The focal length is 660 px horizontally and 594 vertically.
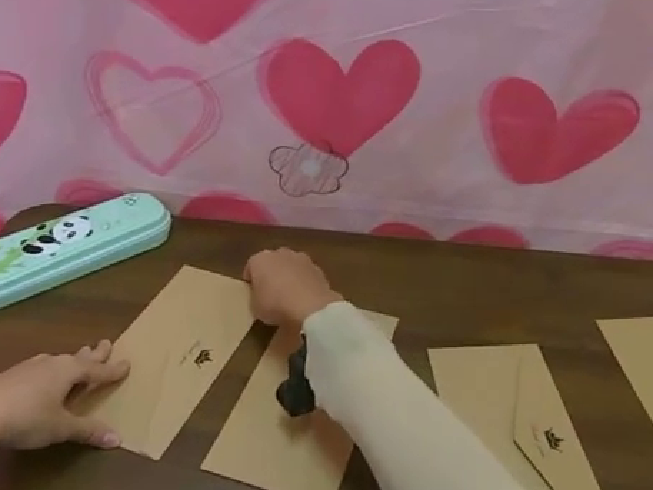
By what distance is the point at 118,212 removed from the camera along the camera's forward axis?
741 mm

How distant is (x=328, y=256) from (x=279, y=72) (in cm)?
23.7

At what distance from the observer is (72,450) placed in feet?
1.85

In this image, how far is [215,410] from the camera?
59.7cm

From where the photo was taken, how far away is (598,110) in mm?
620

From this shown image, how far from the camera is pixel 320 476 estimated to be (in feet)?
1.79

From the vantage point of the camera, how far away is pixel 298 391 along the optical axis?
1.771 feet

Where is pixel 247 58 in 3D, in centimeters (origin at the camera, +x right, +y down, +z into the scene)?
(-7.6, -20.1, 62.7)

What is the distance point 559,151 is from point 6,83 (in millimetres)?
549

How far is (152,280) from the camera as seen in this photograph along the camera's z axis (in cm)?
72.1

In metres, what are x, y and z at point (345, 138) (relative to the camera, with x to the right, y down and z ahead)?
(0.020, -0.124, 0.684)

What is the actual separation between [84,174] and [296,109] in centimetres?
28.2

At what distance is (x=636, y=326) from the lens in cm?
67.1

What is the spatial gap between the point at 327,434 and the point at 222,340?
0.15 m

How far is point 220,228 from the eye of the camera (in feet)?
2.62

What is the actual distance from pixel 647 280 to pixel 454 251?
213 mm

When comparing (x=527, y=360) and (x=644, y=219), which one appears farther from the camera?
(x=644, y=219)

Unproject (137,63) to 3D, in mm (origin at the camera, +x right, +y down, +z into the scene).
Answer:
(-190, -203, 652)

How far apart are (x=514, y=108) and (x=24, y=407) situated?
0.50m
